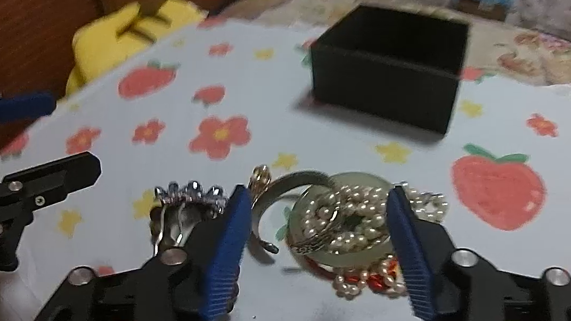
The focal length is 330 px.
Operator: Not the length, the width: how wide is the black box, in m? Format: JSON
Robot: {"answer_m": 0.124}
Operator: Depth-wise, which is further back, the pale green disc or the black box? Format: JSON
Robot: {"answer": "black box"}
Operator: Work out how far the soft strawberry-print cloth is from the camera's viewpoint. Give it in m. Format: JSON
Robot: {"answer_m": 0.219}
